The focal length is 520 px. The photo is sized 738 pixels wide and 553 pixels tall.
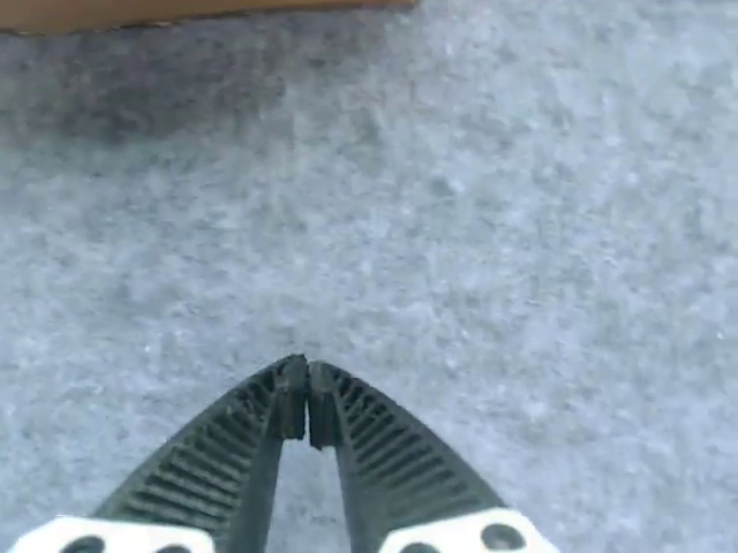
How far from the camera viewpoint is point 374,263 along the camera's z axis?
14.9 cm

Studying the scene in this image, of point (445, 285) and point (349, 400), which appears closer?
point (349, 400)

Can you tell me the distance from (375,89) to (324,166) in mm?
28

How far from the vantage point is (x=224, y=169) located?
16.1 centimetres

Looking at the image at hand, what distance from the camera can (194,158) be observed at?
0.16 metres

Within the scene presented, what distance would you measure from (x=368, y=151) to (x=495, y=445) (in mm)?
90

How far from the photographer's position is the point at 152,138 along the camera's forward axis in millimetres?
166

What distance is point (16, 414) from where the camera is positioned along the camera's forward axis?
6.11 inches

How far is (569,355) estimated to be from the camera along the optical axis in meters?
0.14

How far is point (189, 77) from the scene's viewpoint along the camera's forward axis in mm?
168

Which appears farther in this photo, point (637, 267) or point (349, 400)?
point (637, 267)

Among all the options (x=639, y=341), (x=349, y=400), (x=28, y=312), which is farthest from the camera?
(x=28, y=312)

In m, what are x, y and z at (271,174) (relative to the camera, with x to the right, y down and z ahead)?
(-0.032, -0.031, 0.158)

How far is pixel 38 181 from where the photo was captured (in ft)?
0.55

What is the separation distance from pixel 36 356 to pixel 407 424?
12.2 cm

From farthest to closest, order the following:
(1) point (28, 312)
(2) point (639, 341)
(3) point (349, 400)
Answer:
(1) point (28, 312) > (2) point (639, 341) > (3) point (349, 400)

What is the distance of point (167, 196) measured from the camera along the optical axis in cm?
16.2

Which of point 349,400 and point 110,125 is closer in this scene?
point 349,400

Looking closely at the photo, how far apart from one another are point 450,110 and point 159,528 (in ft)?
0.42

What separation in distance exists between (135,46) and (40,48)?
3.6 cm

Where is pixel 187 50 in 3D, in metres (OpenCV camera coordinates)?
(-0.062, -0.074, 0.170)

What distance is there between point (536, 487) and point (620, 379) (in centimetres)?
3.5

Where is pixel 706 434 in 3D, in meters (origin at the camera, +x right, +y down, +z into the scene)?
(0.082, 0.039, 0.130)
